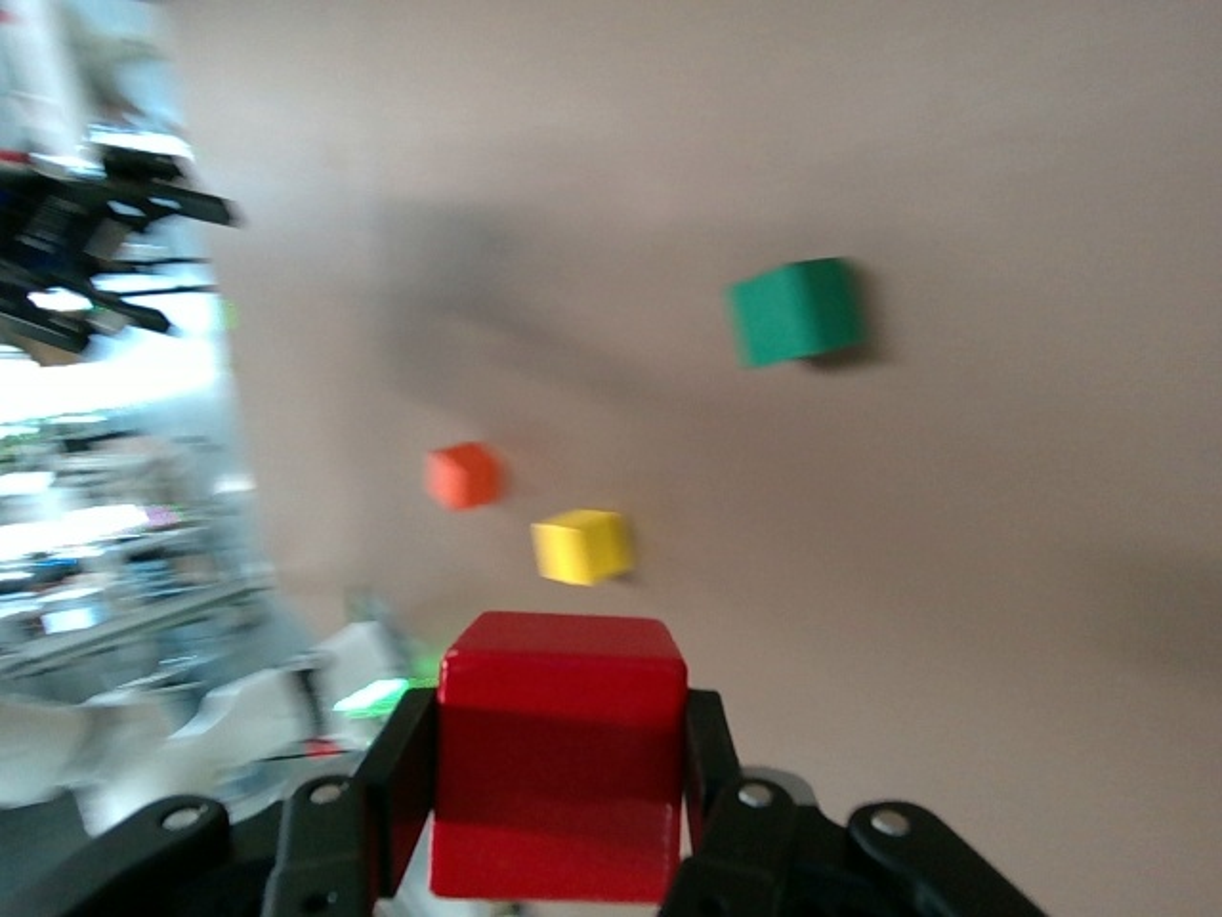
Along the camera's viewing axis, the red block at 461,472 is 28.8 in out.
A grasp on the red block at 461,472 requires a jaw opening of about 3.0 in.
